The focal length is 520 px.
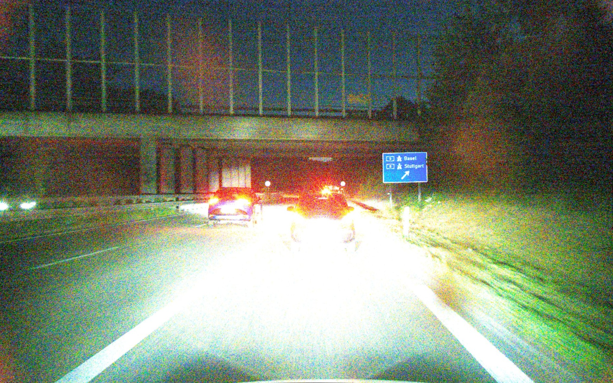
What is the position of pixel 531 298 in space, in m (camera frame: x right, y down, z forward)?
(2.89, 1.38, 6.77)

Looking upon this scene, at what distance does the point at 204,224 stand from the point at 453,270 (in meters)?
15.8

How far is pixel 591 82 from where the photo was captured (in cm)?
1874

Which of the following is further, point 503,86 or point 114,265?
point 503,86

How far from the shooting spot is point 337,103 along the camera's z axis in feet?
121

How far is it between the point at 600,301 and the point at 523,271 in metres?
2.06

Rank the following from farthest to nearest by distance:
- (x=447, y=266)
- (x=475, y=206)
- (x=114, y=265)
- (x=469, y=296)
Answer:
(x=475, y=206), (x=114, y=265), (x=447, y=266), (x=469, y=296)

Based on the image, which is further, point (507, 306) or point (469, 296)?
point (469, 296)

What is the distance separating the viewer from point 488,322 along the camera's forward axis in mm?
6056

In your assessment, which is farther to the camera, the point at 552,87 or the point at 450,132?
the point at 450,132

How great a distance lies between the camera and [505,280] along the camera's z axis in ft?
26.6

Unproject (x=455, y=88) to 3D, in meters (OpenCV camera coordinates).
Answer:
(7.34, -4.85, 26.30)

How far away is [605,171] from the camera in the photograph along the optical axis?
15.2 meters

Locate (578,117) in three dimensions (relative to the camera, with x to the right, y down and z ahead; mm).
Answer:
(8983, -2281, 17359)

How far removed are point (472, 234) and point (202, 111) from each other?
21716mm

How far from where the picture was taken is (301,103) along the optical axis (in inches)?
1420

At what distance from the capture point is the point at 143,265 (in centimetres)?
1036

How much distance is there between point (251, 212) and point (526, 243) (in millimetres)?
10423

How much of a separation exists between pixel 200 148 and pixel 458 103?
87.9ft

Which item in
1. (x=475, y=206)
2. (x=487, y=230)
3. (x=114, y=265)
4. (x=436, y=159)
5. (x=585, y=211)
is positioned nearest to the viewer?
(x=114, y=265)

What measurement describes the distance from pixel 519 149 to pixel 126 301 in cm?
1705

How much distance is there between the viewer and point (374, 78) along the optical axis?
3762 cm

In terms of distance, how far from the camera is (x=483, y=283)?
7.36 metres
